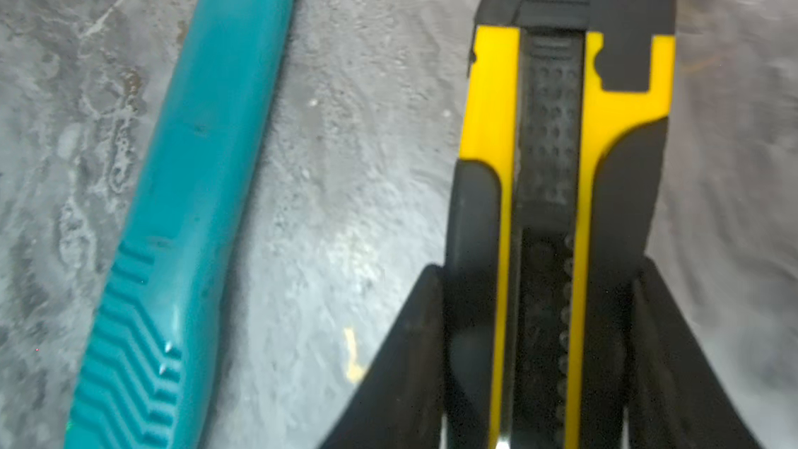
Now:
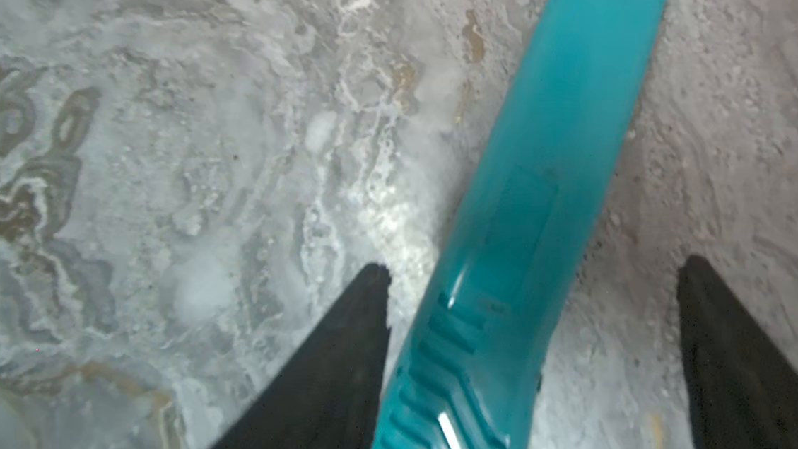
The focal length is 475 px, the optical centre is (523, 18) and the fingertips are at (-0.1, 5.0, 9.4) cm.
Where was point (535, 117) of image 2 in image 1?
[193, 87]
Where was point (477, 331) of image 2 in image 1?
[148, 265]
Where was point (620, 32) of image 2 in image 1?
[255, 10]
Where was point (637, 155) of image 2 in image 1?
[318, 118]
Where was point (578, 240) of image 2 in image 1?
[230, 177]
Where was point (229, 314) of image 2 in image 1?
[3, 310]
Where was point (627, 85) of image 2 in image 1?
[264, 49]
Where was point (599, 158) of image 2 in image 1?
[242, 110]
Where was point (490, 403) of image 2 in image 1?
[164, 322]
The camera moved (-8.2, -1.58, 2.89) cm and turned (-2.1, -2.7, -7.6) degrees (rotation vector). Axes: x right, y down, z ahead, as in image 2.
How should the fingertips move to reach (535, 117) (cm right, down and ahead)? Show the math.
Same point in image 1: (193, 87)
Lens distortion: small
With the camera's turn undone = (193, 87) rotated by (2.1, 2.7, 7.6) degrees = (221, 26)
Disparity in x = 221 - 535 = -314 px
Pixels from centre = 221 - 523 = -302 px
Depth = (focal length * move right - pixels from centre * move ahead) / disparity = (475 * (-8.2) - (-302) * 2.89) / (-314) = (-3895 - (-872.78)) / (-314) = -3022.22 / (-314) = 9.6 cm
Right of the camera = (x - centre x) * depth / focal length = (535 - 523) * 9.6 / 475 = 0.2 cm
Down from the camera = (y - centre y) * depth / focal length = (117 - 18) * 9.6 / 475 = 2.0 cm
Offset = (right, down, depth) - fingertips = (0.2, 2.0, 9.6) - (-0.1, 5.0, 9.4) = (0.3, -3.0, 0.2) cm
Would closing now pinch that exact spot? no
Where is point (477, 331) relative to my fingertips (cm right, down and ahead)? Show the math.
Same point in image 1: (148, 265)
Lens distortion: small
With the camera's turn undone = (148, 265) rotated by (2.1, 2.7, 7.6) degrees = (162, 188)
Disparity in x = 162 - 477 = -315 px
Pixels from centre = 162 - 523 = -361 px
Depth = (focal length * move right - pixels from centre * move ahead) / disparity = (475 * (-8.2) - (-361) * 2.89) / (-315) = (-3895 - (-1043.29)) / (-315) = -2851.71 / (-315) = 9.1 cm
Right of the camera ~ -0.9 cm
Down from the camera ~ 5.6 cm
Offset = (right, down, depth) - fingertips = (-0.9, 5.6, 9.1) - (-0.1, 5.0, 9.4) = (-0.8, 0.6, -0.3) cm
Would closing now pinch that exact spot? yes
